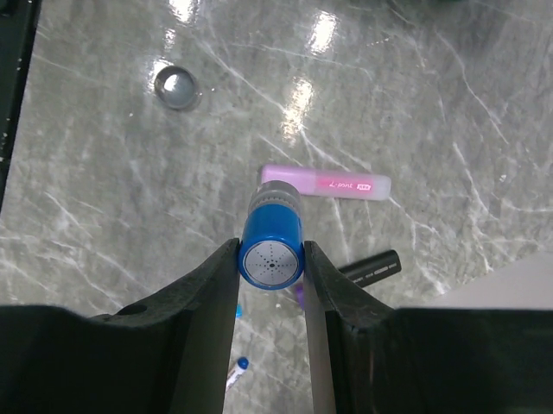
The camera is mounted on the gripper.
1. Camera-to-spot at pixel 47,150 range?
About 10.9 inches.
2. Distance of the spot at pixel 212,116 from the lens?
About 11.3 inches.
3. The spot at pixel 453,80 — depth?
About 12.1 inches.
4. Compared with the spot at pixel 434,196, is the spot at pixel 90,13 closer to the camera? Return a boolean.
True
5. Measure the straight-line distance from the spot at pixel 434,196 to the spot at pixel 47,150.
About 13.7 inches.
